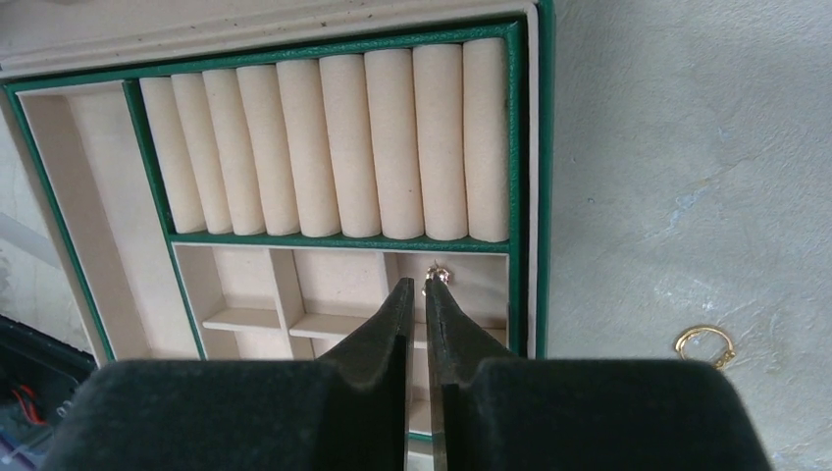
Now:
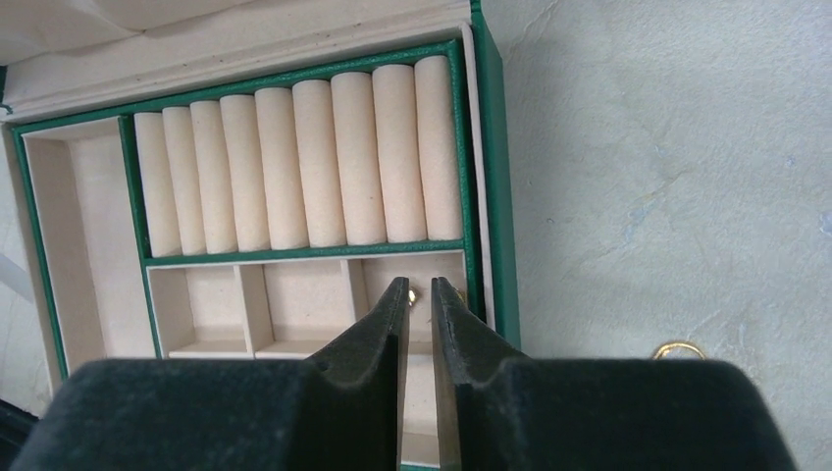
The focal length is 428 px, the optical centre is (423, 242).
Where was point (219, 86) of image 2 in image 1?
[235, 56]
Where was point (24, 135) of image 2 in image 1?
[18, 94]
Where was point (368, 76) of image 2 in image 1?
[408, 52]
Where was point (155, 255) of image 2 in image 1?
[179, 231]
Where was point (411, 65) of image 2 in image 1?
[460, 43]
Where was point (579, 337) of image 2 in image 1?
[607, 314]
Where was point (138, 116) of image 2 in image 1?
[145, 81]
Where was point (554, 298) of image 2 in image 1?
[587, 277]
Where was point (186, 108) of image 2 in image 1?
[199, 75]
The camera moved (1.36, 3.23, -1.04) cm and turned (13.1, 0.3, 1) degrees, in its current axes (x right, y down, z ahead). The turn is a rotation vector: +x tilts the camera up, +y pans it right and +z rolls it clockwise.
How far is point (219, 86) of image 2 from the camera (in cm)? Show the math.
Same point in image 1: (235, 56)
Lens distortion: small
Without the rotation = (235, 56) rotated by (-13.1, -0.3, -1) degrees = (243, 166)
Disparity in y = 166 − 86 = 80 px
Pixels from centre = 166 − 242 = -76 px
Depth = (focal length × move down − pixels from centre × move ahead) / disparity = (428 × 3.23 − (-76) × (-1.04)) / 80 = (1382.44 − 79.04) / 80 = 1303.4 / 80 = 16.3 cm
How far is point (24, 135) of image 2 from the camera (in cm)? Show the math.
Same point in image 1: (18, 94)
Lens distortion: small
Without the rotation = (18, 94) rotated by (-13.1, -0.3, -1) degrees = (32, 203)
Disparity in y = 203 − 135 = 68 px
Pixels from centre = 203 − 242 = -39 px
Depth = (focal length × move down − pixels from centre × move ahead) / disparity = (428 × 3.23 − (-39) × (-1.04)) / 68 = (1382.44 − 40.56) / 68 = 1341.88 / 68 = 19.7 cm
